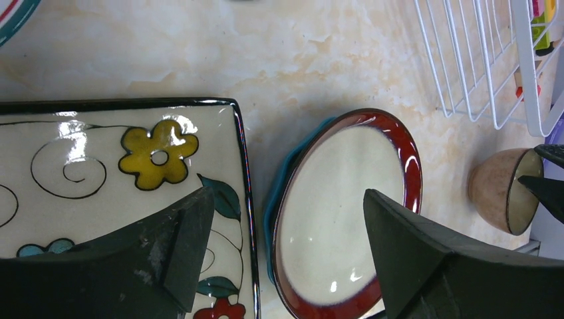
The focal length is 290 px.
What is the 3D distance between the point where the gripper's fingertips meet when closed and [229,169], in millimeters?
75

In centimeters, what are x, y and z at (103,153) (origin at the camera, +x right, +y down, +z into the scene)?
(-10.8, -0.3, 16.9)

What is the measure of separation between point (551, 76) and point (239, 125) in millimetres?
718

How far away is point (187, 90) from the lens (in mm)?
203

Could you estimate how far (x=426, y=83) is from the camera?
14.08 inches

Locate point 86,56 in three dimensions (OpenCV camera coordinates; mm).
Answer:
(-119, -61, 169)

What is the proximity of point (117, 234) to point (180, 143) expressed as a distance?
0.364 ft

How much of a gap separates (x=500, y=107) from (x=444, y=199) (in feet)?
0.68

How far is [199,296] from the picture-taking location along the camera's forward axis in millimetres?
216

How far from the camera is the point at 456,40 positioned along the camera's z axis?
346 mm

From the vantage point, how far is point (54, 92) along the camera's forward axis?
0.16 m

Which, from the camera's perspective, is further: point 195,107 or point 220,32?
point 220,32

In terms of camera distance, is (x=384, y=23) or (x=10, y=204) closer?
(x=10, y=204)

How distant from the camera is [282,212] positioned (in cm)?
21.6

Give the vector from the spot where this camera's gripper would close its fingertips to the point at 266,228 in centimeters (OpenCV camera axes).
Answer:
(-1.6, 3.5, 7.7)

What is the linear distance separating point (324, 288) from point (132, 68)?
23.8 cm

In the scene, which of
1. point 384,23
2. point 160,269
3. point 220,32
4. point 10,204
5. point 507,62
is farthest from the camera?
point 507,62

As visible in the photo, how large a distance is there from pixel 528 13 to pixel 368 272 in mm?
267

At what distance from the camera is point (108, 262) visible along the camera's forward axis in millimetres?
64

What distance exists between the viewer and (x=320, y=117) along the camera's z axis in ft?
0.89

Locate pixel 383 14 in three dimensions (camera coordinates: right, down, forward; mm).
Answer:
(102, -153, 301)

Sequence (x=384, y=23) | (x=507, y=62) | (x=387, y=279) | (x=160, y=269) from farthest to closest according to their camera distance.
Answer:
(x=507, y=62)
(x=384, y=23)
(x=387, y=279)
(x=160, y=269)

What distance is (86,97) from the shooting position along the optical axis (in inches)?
6.74

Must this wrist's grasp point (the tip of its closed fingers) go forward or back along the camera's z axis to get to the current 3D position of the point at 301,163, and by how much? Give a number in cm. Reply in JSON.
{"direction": "forward", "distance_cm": 6.5}

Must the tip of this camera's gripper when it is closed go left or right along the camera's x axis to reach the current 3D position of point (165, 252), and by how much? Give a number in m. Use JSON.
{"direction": "left", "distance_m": 0.039}

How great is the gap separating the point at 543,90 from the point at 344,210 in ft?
1.94
